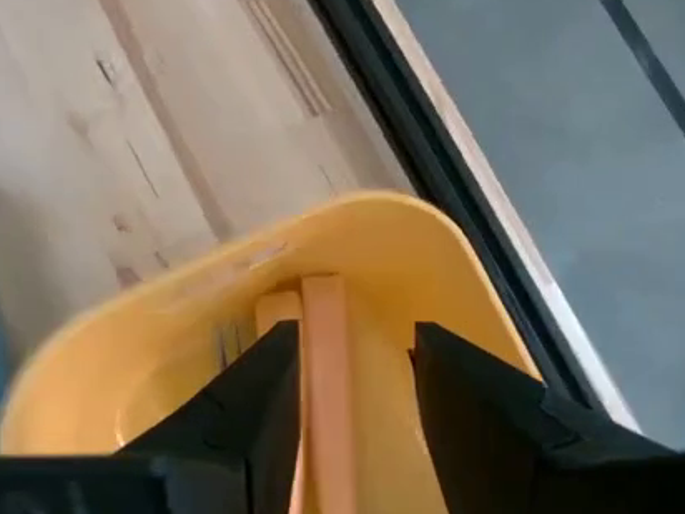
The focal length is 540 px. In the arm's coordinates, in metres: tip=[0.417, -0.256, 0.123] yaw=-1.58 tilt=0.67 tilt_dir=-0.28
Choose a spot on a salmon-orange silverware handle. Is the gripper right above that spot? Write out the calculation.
Salmon-orange silverware handle: at (323, 363)
Where the gripper would land: (277, 370)
Gap right in the picture ≈ 0.015 m
Gap up in the picture ≈ 0.002 m
Picture right, in the arm's axes = (cos(yaw), sin(yaw)) = (cos(-1.58), sin(-1.58)) = (-0.009, -1.000)
Picture up, in the arm's axes = (-sin(yaw), cos(yaw)) = (1.000, -0.009)
Move = gap right · picture right + gap up · picture up = 0.015 · (-0.009, -1.000) + 0.002 · (1.000, -0.009) = (0.002, -0.015) m
Target = tip + move = (0.417, -0.256) + (0.002, -0.015) = (0.419, -0.271) m
Length of the move = √(0.002² + (-0.015)²) = 0.015 m
Lined up (within 0.02 m)? 0.015 < 0.02, so yes
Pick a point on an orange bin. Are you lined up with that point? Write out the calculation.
Orange bin: at (394, 257)
Where the gripper would land: (277, 370)
Gap right in the picture ≈ 0.035 m
Gap up in the picture ≈ 0.038 m
Picture right, in the arm's axes = (cos(yaw), sin(yaw)) = (cos(-1.58), sin(-1.58)) = (-0.009, -1.000)
Picture up, in the arm's axes = (-sin(yaw), cos(yaw)) = (1.000, -0.009)
Move = gap right · picture right + gap up · picture up = 0.035 · (-0.009, -1.000) + 0.038 · (1.000, -0.009) = (0.038, -0.035) m
Target = tip + move = (0.417, -0.256) + (0.038, -0.035) = (0.455, -0.291) m
Length of the move = √(0.038² + (-0.035)²) = 0.052 m
Lined up (within 0.02 m)? 0.052 ≥ 0.02, so no
